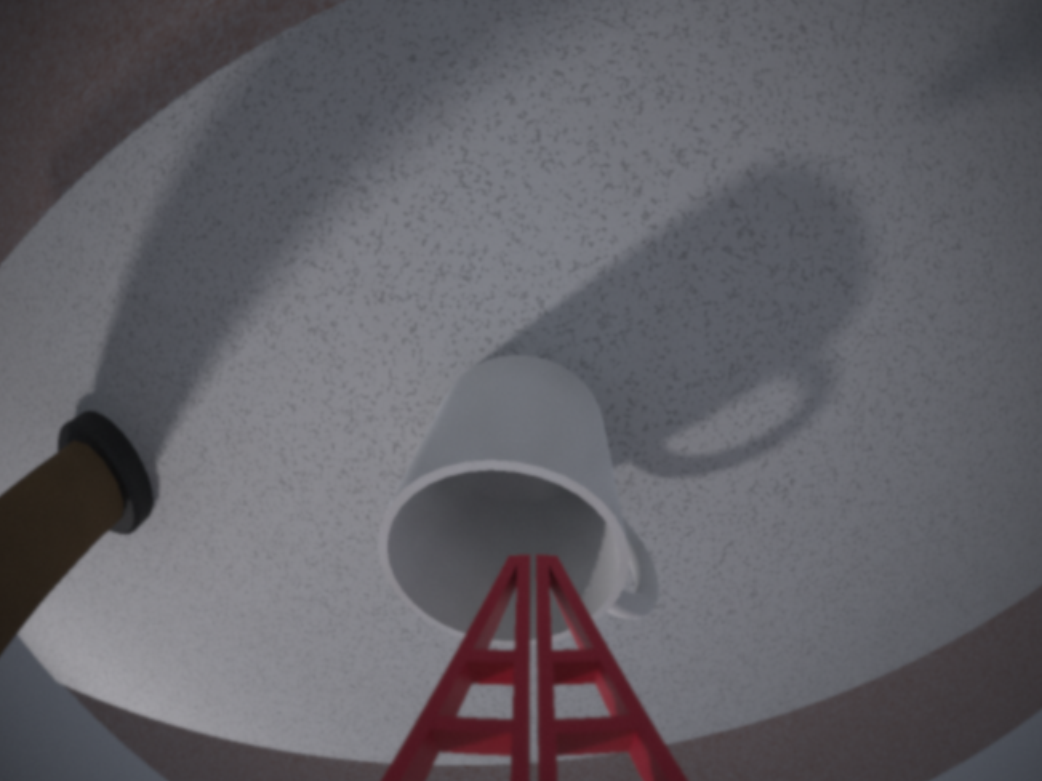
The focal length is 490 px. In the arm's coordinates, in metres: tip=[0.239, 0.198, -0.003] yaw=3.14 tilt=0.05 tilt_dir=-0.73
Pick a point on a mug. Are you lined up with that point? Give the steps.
Mug: at (512, 509)
Going straight down, the gripper lands at: (538, 468)
Error right in the picture ~ -0.014 m
Error up in the picture ~ -0.071 m
Picture right, in the arm's axes = (cos(yaw), sin(yaw)) = (cos(3.14), sin(3.14)) = (-1.000, 0.002)
Picture up, in the arm's axes = (-sin(yaw), cos(yaw)) = (-0.002, -1.000)
Move = error right * picture right + error up * picture up = -0.014 * (-1.000, 0.002) + (-0.071) * (-0.002, -1.000) = (0.014, 0.071) m
Goal = tip + move = (0.239, 0.198) + (0.014, 0.071) = (0.253, 0.269) m
Length of the move = sqrt(0.014**2 + 0.071**2) = 0.072 m
Lined up (within 0.02 m)? 0.072 >= 0.02, so no
